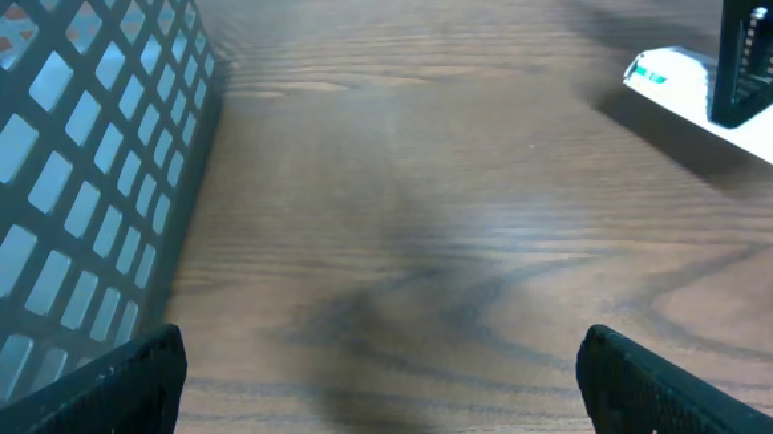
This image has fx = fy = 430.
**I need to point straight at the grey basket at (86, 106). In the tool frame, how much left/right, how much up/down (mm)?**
It's 141 millimetres left and 21 millimetres up.

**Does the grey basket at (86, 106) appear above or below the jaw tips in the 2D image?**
In the 2D image, the grey basket at (86, 106) is above the jaw tips.

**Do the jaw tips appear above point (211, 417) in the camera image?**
Yes.

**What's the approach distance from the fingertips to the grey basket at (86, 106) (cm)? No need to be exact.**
13 centimetres in the pointing direction.

